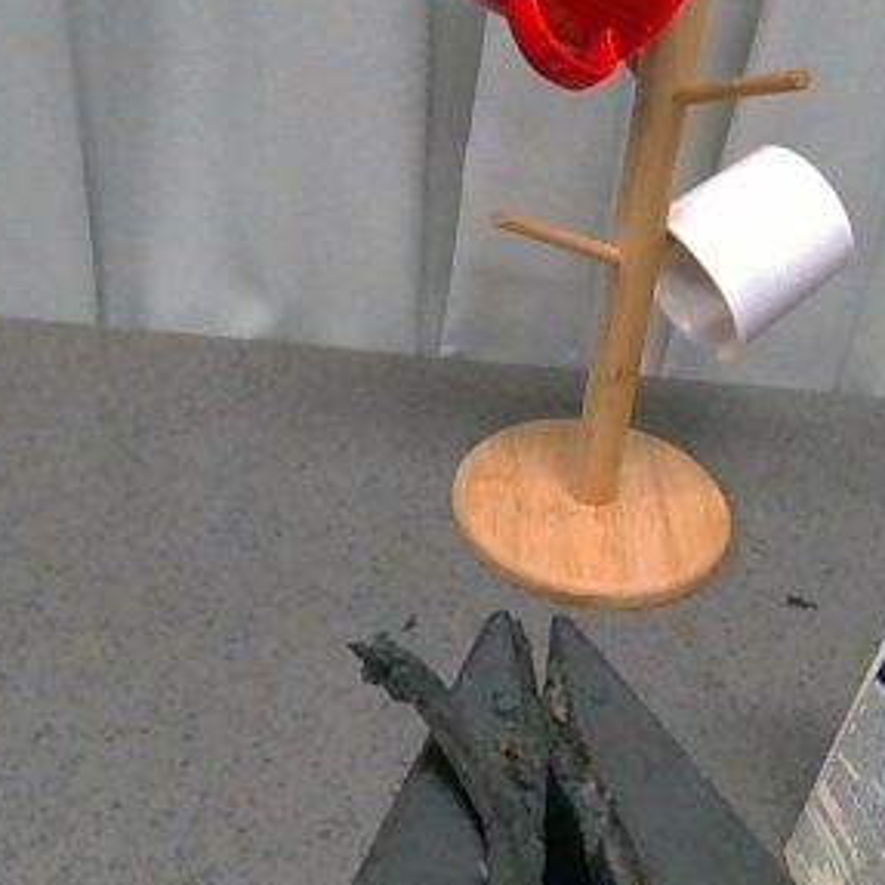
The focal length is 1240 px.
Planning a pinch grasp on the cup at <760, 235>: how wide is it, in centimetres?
The physical width of the cup at <760, 235> comes out to 6 centimetres.
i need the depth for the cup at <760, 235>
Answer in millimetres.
The cup at <760, 235> appears at a camera distance of 498 millimetres.
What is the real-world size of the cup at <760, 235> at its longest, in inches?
Measured along its longest side, the cup at <760, 235> is about 4 inches.
